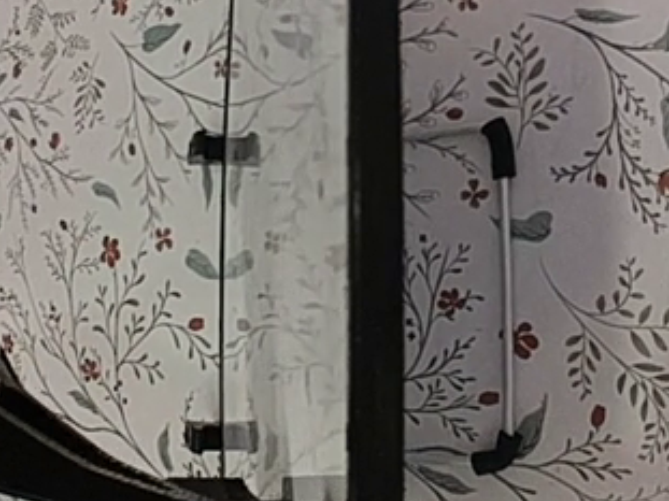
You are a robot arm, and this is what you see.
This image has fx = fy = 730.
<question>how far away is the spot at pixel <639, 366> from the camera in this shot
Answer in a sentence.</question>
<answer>The z-distance from the camera to the spot at pixel <639, 366> is 28.4cm.</answer>
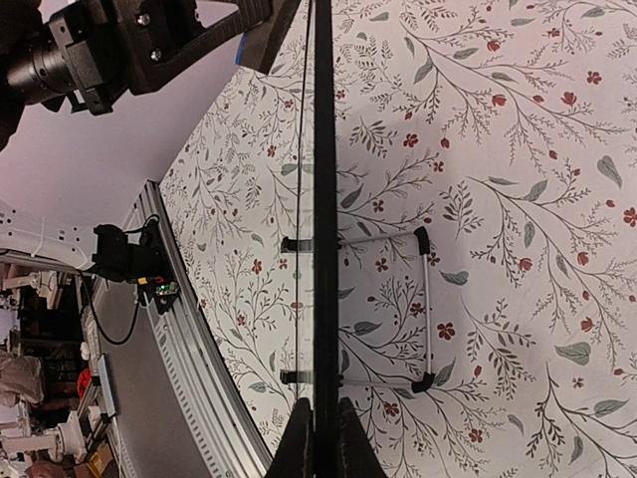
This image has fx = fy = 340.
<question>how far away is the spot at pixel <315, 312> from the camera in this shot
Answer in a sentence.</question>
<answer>The z-distance from the camera to the spot at pixel <315, 312> is 7.8cm.</answer>
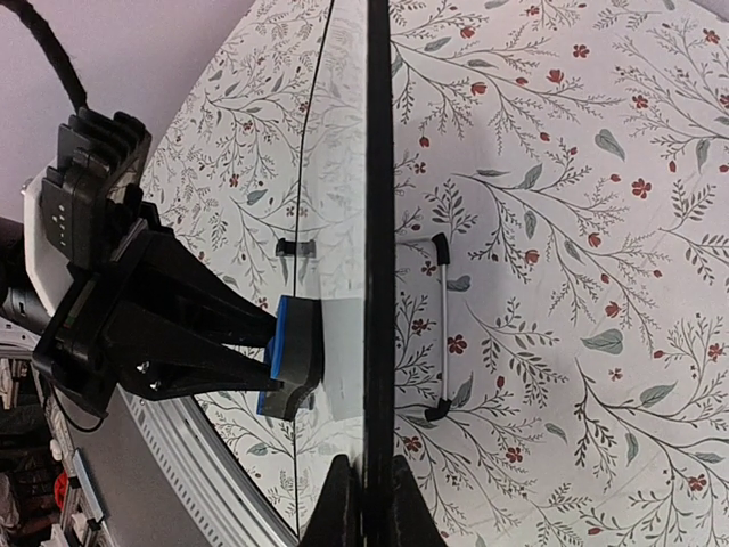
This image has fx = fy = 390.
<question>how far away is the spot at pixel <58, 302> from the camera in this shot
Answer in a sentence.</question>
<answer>The z-distance from the camera to the spot at pixel <58, 302> is 13.0cm.</answer>
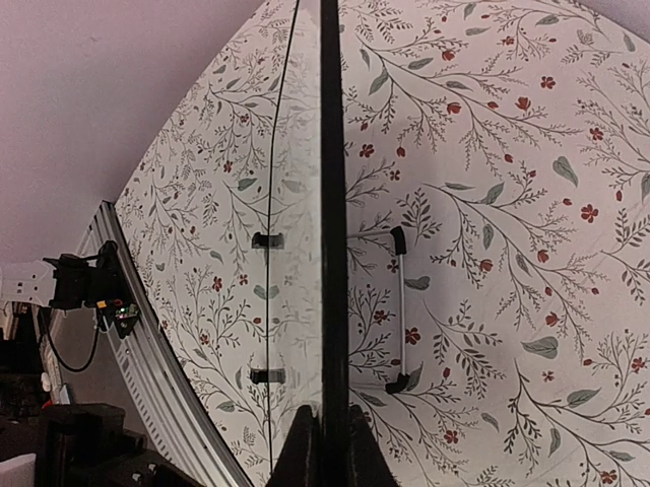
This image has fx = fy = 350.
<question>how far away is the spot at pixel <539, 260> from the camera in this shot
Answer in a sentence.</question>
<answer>The z-distance from the camera to the spot at pixel <539, 260> is 26.3cm.</answer>
